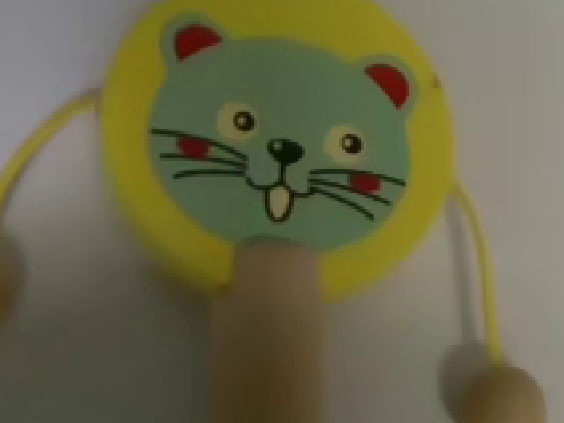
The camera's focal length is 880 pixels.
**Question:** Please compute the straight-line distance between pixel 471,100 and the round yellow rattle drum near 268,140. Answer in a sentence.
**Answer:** The segment joining pixel 471,100 and the round yellow rattle drum near 268,140 has a length of 40 mm.

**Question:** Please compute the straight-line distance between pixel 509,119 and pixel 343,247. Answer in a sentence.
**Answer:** The segment joining pixel 509,119 and pixel 343,247 has a length of 43 mm.

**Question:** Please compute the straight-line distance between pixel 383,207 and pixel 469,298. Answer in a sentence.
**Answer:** The segment joining pixel 383,207 and pixel 469,298 has a length of 23 mm.

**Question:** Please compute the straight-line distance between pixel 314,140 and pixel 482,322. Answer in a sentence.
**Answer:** The segment joining pixel 314,140 and pixel 482,322 has a length of 39 mm.

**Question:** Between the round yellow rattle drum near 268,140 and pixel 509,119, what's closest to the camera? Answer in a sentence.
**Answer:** Comparing how far the round yellow rattle drum near 268,140 and pixel 509,119 are from the camera, the nearer is the round yellow rattle drum near 268,140.

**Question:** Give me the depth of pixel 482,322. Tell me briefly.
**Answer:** Measured from the camera, pixel 482,322 is 137 mm away.

